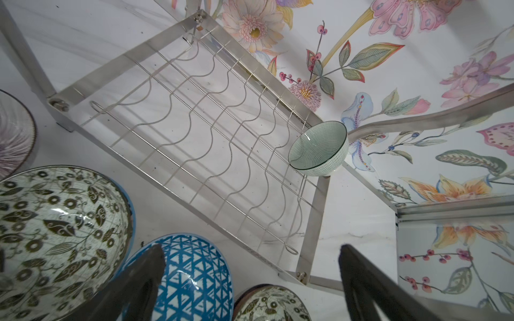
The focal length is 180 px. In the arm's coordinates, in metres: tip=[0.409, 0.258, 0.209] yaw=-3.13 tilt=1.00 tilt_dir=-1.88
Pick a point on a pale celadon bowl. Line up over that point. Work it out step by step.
Pale celadon bowl: pixel (318, 150)
Going straight down, the gripper lands at: (194, 249)
Gap right in the picture ≈ 0.211 m
Gap up in the picture ≈ 0.158 m
Picture right, in the arm's axes = (cos(yaw), sin(yaw)) = (cos(-3.13), sin(-3.13)) = (-1.000, -0.012)
Picture up, in the arm's axes = (-sin(yaw), cos(yaw)) = (0.012, -1.000)
Move = gap right × picture right + gap up × picture up = 0.211 × (-1.000, -0.012) + 0.158 × (0.012, -1.000) = (-0.209, -0.161) m
Target = tip + move = (0.409, 0.258) + (-0.209, -0.161) = (0.200, 0.097) m
Distance to move = √((-0.209)² + (-0.161)²) = 0.264 m
Lined up before the move (within 0.02 m)? 0.264 ≥ 0.02, so no
